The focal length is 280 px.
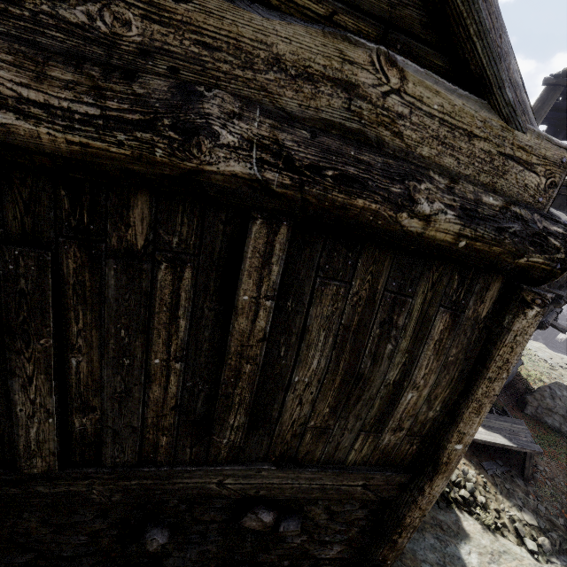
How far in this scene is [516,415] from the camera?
872cm

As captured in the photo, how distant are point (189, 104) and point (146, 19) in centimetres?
36

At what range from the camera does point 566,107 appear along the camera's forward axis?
27.9 feet

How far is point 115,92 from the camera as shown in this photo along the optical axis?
1.18 metres

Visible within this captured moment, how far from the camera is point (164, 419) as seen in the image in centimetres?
201

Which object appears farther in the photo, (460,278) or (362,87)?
(460,278)

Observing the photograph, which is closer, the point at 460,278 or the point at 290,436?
the point at 460,278

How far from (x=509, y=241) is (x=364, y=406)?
5.01ft

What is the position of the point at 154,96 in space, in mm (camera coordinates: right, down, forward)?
(-553, -804, 1216)

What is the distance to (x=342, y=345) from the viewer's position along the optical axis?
1.96 metres

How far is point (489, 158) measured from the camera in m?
1.66

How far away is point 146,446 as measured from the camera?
6.86 feet

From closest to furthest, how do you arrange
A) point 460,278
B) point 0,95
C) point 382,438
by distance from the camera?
point 0,95 < point 460,278 < point 382,438

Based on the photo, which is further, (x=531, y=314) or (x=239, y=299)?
(x=531, y=314)

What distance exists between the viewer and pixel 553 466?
24.1ft

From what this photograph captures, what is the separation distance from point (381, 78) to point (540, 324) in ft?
32.0

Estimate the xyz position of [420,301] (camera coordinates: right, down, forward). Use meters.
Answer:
(0.95, 0.13, 1.96)

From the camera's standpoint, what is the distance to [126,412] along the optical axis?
191cm

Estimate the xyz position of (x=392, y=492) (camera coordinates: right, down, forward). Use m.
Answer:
(1.07, 2.06, 2.80)

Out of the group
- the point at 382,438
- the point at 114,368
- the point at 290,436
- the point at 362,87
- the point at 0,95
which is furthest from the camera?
the point at 382,438

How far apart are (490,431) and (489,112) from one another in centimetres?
836

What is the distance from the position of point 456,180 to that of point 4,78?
2170 millimetres

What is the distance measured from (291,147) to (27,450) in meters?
2.47
